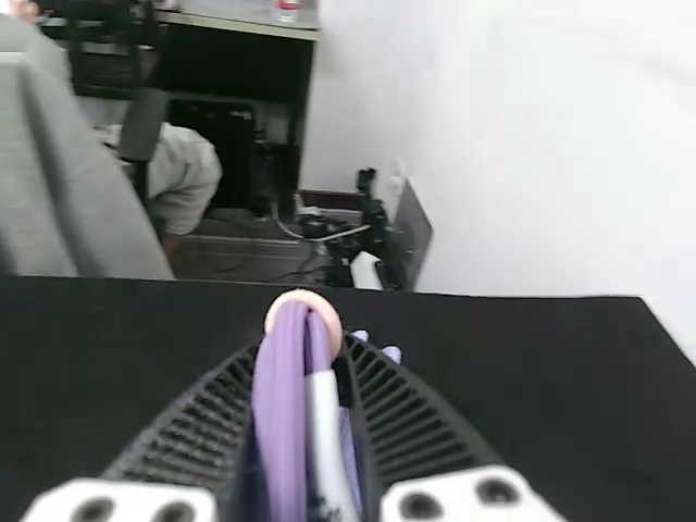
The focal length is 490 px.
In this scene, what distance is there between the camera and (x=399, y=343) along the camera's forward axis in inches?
17.58

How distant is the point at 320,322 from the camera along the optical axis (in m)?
0.127

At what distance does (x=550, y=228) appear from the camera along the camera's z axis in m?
0.733

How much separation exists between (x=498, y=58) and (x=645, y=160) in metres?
0.403

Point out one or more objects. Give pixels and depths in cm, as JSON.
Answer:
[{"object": "worktop", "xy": [110, 348], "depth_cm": 40.2}, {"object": "pale pink knob", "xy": [331, 325], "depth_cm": 13.0}]

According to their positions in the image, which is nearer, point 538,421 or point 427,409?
point 427,409

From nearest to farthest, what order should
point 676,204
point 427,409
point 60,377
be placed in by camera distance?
point 427,409 < point 60,377 < point 676,204

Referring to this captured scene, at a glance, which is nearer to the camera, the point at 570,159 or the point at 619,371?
the point at 619,371

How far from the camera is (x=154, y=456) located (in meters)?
0.090

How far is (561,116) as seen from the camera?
720 millimetres

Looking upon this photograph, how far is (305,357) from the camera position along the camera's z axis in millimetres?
121

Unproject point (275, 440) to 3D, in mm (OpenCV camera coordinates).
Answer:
(-14, 38, 101)

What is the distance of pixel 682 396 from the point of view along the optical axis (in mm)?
443

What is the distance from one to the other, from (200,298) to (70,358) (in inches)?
4.43

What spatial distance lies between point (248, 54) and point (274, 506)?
1.566 meters

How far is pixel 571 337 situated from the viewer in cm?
47.8

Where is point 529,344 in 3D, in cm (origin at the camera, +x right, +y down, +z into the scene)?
(17.6, 8.3, 46.5)

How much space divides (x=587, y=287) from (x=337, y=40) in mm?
1100
